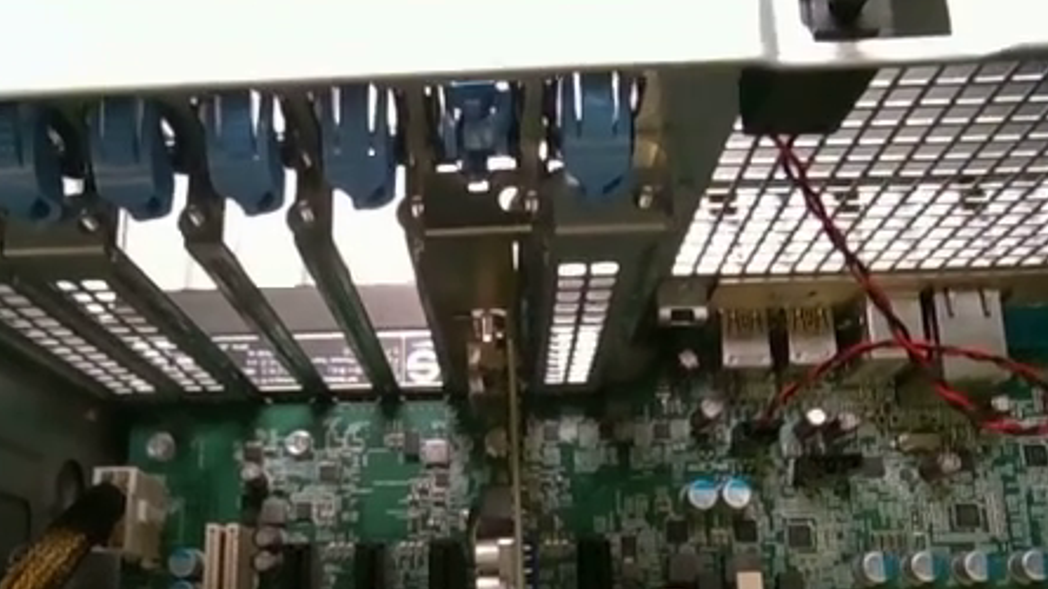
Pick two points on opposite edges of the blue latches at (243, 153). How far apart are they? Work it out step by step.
Real span ≈ 1.2 cm
Edges: (209, 158), (279, 148)
Span in the image = √((279 − 209)² + (158 − 148)²) = 71 px
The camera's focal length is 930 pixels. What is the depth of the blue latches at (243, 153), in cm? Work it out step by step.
Distance from the camera = focal length × real span ÷ span in the image = 930 × 1.2 ÷ 71 = 15.7 cm
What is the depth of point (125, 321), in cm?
21.0
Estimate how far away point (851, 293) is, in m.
0.245
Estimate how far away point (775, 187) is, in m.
0.192
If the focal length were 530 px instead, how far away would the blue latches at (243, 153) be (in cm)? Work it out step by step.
Distance from the camera = focal length × real span ÷ span in the image = 530 × 1.2 ÷ 71 = 9.0 cm
